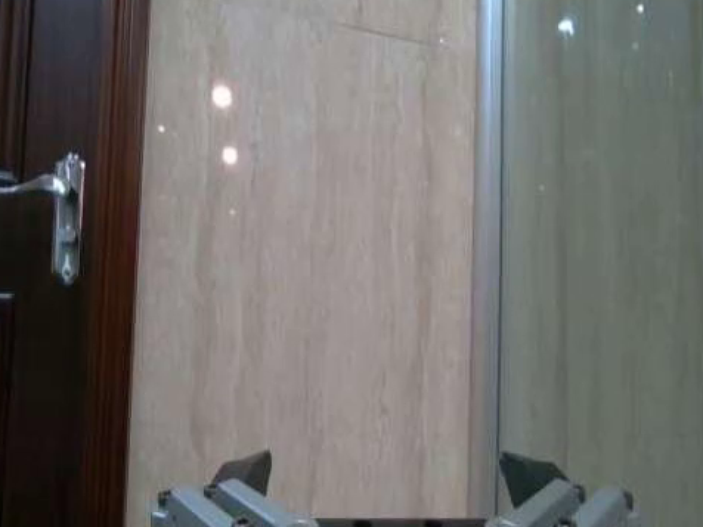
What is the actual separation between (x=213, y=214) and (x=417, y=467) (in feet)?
1.380

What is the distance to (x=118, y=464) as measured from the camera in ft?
2.089

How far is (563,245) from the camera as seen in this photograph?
24.96 inches

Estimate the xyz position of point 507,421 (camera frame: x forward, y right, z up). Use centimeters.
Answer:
(72.0, 23.8, -18.0)

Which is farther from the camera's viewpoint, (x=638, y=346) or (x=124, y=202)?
(x=124, y=202)

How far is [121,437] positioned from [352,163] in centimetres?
44.2

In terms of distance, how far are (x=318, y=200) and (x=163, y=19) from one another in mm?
294

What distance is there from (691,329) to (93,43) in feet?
2.823

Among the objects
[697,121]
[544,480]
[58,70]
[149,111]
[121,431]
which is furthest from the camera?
[58,70]

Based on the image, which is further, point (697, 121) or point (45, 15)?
point (45, 15)

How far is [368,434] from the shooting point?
2.389 ft

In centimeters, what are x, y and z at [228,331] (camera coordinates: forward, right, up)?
(70.0, -17.7, -7.4)

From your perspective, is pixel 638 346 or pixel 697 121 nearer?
pixel 697 121

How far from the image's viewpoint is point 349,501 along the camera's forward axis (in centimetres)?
71.3

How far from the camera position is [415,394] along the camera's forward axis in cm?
75.1

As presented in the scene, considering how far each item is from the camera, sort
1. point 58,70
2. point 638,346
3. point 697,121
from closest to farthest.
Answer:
point 697,121
point 638,346
point 58,70

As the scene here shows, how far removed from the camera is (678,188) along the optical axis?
0.467 m

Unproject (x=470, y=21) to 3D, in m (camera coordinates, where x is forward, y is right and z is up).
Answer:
(0.837, 0.203, 0.307)

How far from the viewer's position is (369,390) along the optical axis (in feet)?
2.414

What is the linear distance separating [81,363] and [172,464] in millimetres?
157

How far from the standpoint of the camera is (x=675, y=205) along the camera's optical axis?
0.467 meters

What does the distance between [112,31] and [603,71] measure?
64.7cm

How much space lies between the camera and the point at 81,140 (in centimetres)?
77.6
